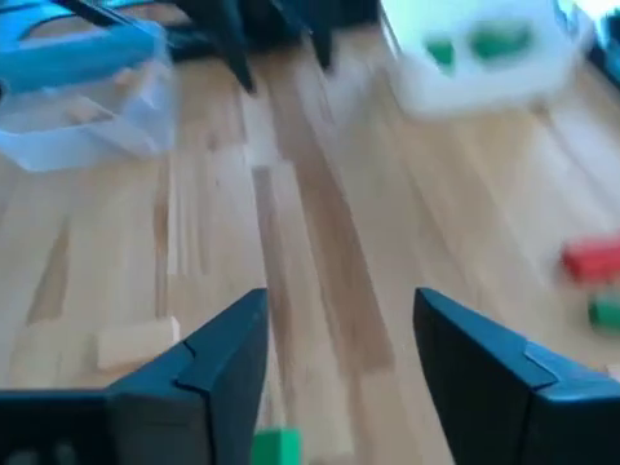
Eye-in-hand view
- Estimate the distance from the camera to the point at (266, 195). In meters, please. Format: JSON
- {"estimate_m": 0.421}
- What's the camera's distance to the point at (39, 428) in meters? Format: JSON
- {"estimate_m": 0.036}
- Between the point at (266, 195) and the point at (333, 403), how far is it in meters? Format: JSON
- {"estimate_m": 0.209}
